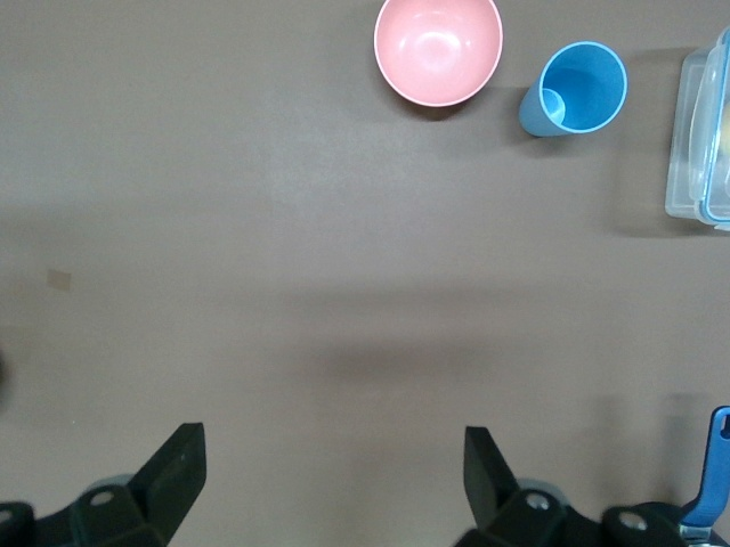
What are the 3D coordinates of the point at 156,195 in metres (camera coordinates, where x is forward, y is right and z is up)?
(0.544, -0.261, 0.099)

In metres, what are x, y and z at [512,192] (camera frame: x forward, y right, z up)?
(0.536, 0.176, 0.102)

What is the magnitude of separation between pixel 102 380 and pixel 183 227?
9.22 inches

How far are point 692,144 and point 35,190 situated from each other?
782 mm

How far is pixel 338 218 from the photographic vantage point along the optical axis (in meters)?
0.54

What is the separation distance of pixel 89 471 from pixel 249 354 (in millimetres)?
282

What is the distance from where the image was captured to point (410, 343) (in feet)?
1.85

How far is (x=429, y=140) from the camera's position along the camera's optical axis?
1.737 ft

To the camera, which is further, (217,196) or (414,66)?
(217,196)

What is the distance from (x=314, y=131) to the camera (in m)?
0.53

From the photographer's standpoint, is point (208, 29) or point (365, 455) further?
point (365, 455)

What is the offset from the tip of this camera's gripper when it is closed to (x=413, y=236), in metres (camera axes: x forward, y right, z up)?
(0.382, 0.067, 0.108)

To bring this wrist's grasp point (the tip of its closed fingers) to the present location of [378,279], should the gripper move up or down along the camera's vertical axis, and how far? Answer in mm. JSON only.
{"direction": "up", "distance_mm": 54}

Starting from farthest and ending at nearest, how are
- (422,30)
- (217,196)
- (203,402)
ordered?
(203,402) → (217,196) → (422,30)

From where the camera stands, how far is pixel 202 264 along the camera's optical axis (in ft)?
1.82

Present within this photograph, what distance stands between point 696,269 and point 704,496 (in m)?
0.27

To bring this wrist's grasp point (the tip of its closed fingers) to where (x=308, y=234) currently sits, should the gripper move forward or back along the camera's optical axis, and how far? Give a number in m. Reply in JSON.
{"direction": "forward", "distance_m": 0.383}

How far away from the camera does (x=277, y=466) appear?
0.59m

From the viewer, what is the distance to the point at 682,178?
512 millimetres

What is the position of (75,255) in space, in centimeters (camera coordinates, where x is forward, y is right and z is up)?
(55.6, -37.1, 2.5)

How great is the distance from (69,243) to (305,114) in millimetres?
340

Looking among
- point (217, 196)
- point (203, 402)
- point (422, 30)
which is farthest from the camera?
point (203, 402)

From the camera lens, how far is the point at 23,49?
52.2cm

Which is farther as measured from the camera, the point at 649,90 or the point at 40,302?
the point at 40,302

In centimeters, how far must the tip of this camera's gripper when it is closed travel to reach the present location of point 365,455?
46.1

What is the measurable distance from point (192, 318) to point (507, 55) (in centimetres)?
50.2

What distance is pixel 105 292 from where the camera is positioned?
56.2 centimetres
